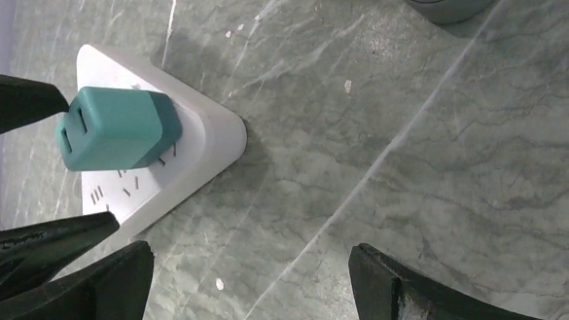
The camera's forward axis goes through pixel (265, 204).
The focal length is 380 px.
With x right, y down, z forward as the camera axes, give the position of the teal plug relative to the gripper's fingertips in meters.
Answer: [-0.062, -0.049, 0.014]
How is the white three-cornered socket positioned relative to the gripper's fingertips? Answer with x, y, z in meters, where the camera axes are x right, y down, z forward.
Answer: [-0.071, -0.022, 0.077]
